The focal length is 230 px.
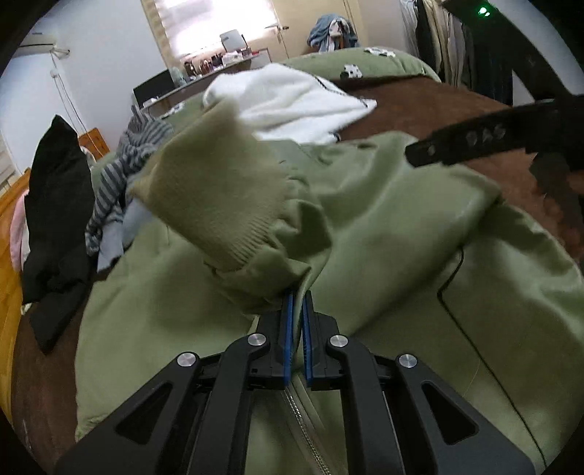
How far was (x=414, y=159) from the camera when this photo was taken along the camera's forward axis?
0.14 m

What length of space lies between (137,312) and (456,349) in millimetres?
305

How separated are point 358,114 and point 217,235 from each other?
1.513 feet

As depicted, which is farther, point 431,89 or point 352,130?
point 431,89

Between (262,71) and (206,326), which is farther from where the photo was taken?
(262,71)

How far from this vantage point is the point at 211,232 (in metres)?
0.09

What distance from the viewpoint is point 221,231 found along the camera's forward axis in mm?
92

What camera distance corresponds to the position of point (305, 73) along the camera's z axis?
0.49 m

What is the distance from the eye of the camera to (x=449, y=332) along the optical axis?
0.12 metres

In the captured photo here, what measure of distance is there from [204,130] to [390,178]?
0.21 m

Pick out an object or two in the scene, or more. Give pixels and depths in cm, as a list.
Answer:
- ribbed cuff [219, 205]: 9.2 cm
- large olive-green zip jacket [383, 227]: 18.7 cm

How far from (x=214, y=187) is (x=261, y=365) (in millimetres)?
72

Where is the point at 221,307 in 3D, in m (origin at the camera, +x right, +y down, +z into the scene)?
(-0.062, 0.056, 0.181)

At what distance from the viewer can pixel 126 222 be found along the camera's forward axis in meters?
0.33

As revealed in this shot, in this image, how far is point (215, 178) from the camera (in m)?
0.09

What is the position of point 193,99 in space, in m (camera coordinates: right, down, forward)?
(-0.317, -0.448, 0.554)

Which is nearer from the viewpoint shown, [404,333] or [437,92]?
[404,333]

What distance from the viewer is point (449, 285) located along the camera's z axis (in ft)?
0.46
